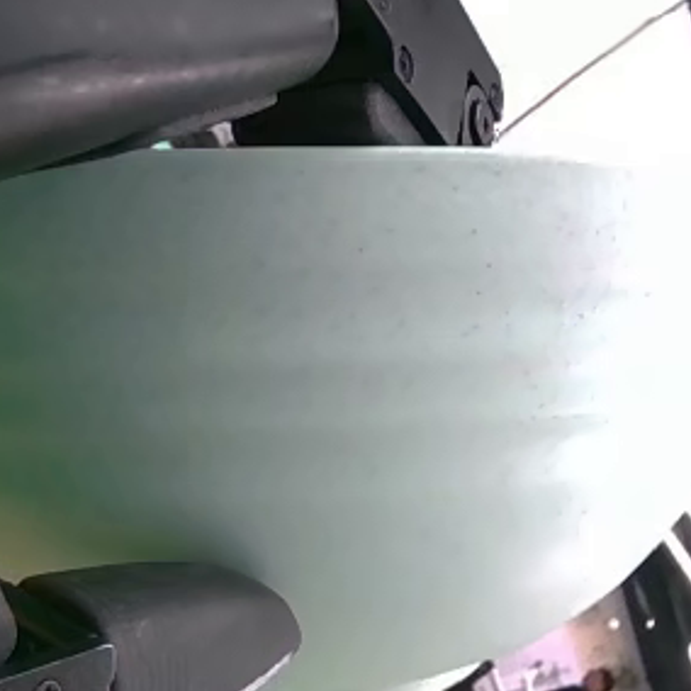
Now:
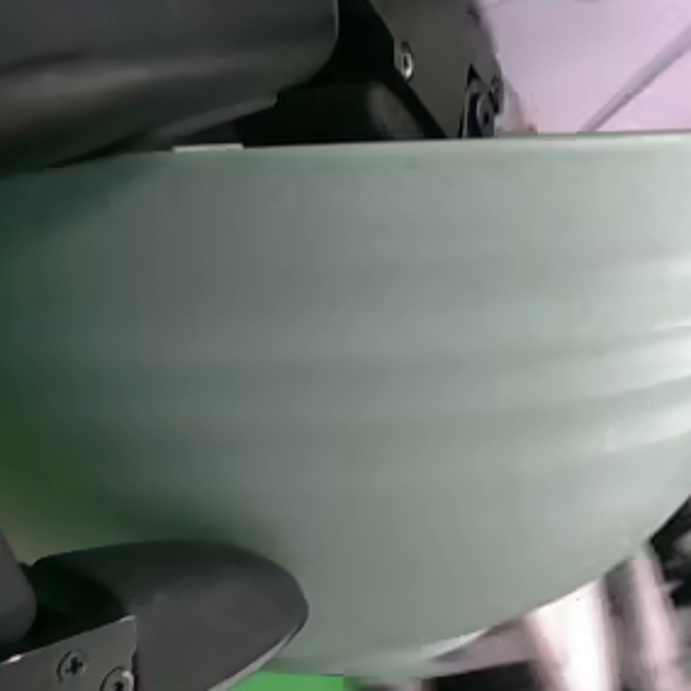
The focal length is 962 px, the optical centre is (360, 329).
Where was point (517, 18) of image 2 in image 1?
hidden
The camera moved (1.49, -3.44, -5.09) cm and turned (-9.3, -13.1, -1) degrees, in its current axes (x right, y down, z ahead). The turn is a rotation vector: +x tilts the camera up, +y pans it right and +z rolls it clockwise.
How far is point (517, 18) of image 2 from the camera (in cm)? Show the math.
Match in image 1: hidden, so can't triangulate
Depth by eye ≈ 172.9 cm
